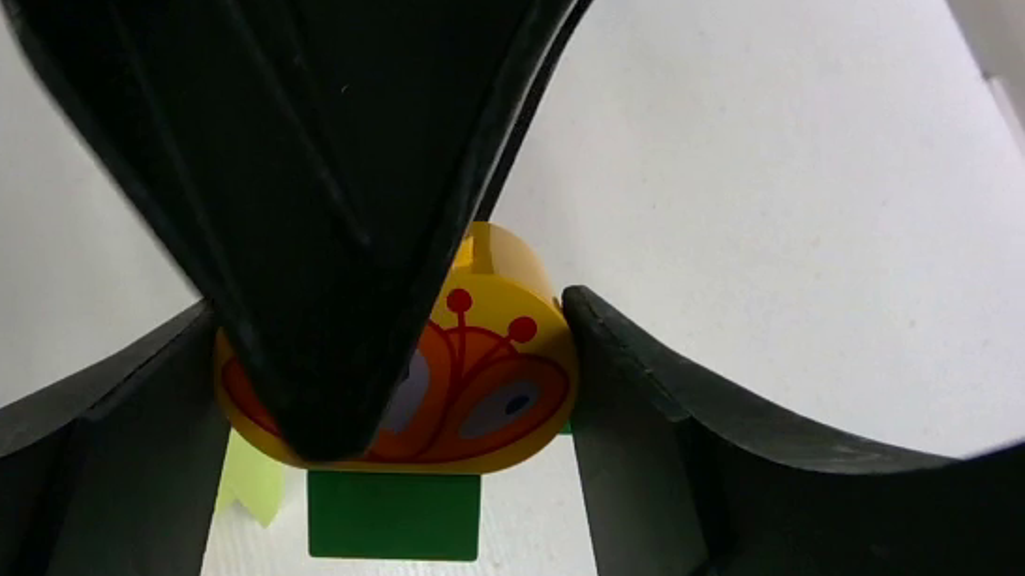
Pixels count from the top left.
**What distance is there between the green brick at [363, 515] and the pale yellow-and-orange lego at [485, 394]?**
About 3.5 cm, straight-line.

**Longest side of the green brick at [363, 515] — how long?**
Looks like 3.2 cm.

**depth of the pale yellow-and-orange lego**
It's 12.6 cm away.

